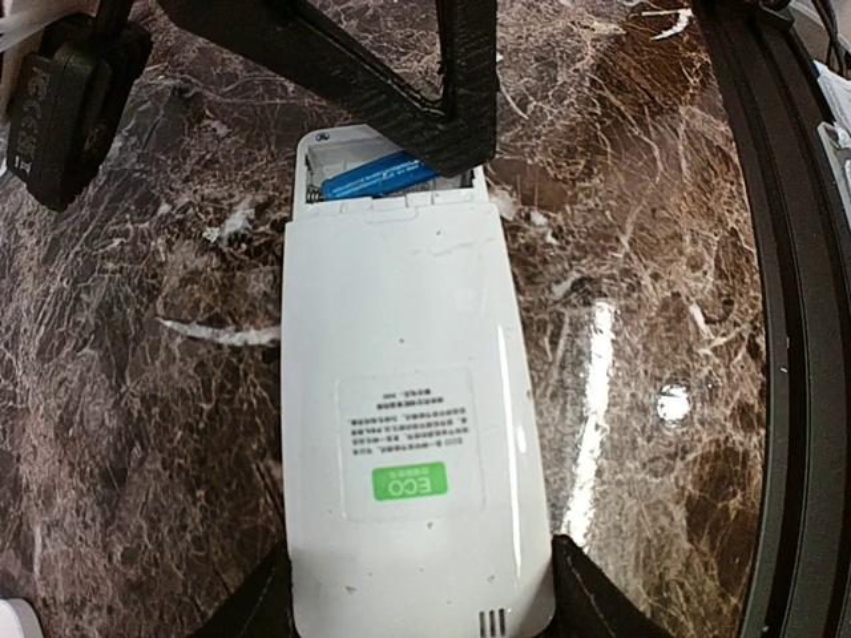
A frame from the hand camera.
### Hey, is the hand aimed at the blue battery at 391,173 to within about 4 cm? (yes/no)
no

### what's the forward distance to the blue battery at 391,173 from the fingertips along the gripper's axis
Close to 0.058 m.

